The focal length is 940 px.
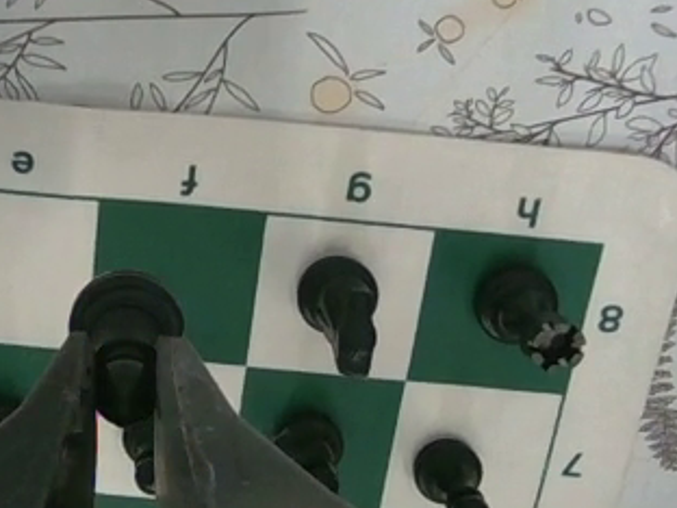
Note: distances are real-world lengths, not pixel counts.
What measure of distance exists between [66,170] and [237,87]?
4.1 cm

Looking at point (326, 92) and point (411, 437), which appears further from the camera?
point (411, 437)

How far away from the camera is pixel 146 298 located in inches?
6.05

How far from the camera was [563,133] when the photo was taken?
0.708ft

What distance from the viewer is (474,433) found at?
0.233 m

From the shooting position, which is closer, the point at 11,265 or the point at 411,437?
the point at 11,265

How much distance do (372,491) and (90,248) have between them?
0.091 meters

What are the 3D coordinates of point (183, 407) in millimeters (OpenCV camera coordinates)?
(-18, 18, 107)

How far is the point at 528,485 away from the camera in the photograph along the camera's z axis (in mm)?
240

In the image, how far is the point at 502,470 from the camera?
0.778ft

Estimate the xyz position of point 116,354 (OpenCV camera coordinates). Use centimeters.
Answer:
(-3.4, 1.6, 14.1)

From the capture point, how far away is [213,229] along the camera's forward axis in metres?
0.207

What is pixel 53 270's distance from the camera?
0.203 metres

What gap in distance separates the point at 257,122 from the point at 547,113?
6.2 cm

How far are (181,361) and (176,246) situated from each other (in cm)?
8.3

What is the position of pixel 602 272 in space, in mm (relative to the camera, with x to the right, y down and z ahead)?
(57, 4, 226)

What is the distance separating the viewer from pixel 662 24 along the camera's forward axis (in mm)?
212

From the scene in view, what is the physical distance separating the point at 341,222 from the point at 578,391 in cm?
7.0

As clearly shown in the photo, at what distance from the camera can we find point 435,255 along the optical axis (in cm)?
21.7
